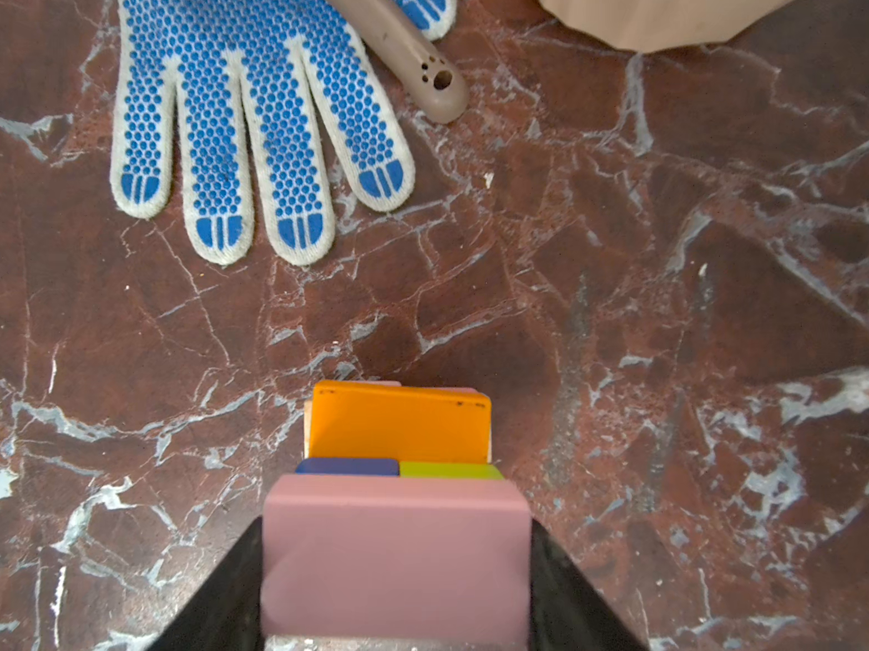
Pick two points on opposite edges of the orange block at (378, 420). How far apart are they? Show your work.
Real size ≈ 5.8 cm
Endpoints: (310, 418), (491, 425)
Apparent size = √((491 - 310)² + (425 - 418)²) = 181 px
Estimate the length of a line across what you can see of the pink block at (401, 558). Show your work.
Real size ≈ 5.9 cm
Endpoints: (264, 555), (528, 562)
Apparent size = √((528 - 264)² + (562 - 555)²) = 264 px
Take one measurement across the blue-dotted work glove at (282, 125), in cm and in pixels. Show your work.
Real size ≈ 12.3 cm
Endpoints: (114, 125), (398, 125)
Apparent size = 398 - 114 = 284 px
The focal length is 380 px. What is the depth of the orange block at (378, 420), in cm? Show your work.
Depth = focal length × real size / apparent size = 380 × 5.8 / 181 = 12.2 cm
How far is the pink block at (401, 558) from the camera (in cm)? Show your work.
Depth = focal length × real size / apparent size = 380 × 5.9 / 264 = 8.5 cm
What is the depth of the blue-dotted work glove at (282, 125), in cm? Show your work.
Depth = focal length × real size / apparent size = 380 × 12.3 / 284 = 16.5 cm
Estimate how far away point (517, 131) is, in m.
0.169
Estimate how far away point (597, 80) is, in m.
0.169
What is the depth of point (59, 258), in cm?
16.7
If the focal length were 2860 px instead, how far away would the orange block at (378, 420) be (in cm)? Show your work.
Depth = focal length × real size / apparent size = 2860 × 5.8 / 181 = 91.6 cm
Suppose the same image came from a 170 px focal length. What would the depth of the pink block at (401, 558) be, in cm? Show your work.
Depth = focal length × real size / apparent size = 170 × 5.9 / 264 = 3.8 cm
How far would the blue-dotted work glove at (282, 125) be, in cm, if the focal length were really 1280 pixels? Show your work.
Depth = focal length × real size / apparent size = 1280 × 12.3 / 284 = 55.4 cm
